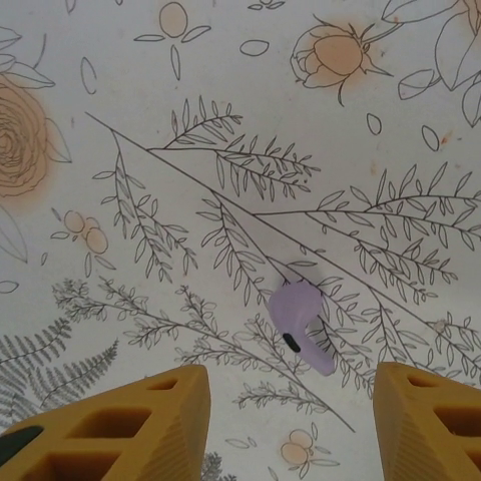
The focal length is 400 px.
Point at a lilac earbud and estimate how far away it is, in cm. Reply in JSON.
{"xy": [296, 303], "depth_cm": 11.9}
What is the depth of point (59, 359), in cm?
15.9
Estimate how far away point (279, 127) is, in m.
0.115
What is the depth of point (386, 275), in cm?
11.9
